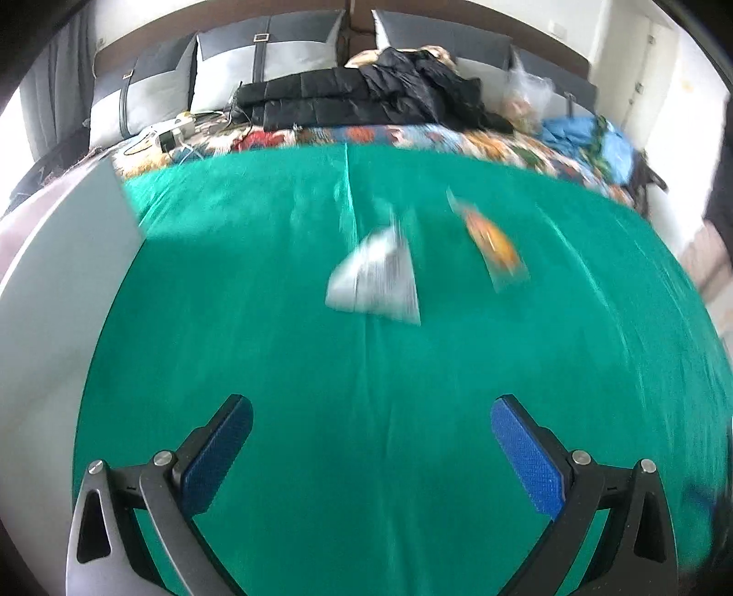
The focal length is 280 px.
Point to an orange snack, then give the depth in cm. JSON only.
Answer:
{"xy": [493, 243], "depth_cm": 21.5}

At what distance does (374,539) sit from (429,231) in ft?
0.75

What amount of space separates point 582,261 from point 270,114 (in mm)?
742

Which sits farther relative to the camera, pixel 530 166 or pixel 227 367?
pixel 530 166

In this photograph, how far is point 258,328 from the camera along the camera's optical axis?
0.17m

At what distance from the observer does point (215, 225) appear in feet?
0.73

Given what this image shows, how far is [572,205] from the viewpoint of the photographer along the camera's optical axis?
0.33 m

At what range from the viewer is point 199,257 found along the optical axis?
199 millimetres

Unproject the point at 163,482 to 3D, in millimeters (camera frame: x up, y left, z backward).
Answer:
(-45, 55, -50)

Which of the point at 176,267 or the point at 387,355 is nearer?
the point at 387,355

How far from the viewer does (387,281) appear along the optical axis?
0.17 metres

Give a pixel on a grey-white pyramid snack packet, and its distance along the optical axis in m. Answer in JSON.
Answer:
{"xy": [378, 280], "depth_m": 0.173}

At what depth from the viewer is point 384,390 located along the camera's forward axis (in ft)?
0.51

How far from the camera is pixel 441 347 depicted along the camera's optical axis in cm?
17.3

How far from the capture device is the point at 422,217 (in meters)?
0.25

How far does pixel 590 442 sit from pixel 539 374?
67 millimetres

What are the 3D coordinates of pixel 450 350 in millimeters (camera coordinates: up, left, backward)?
(-22, -51, -172)

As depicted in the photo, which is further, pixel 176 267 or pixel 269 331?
pixel 176 267

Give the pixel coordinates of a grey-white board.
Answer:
(51, 294)

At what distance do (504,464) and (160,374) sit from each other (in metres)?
0.22
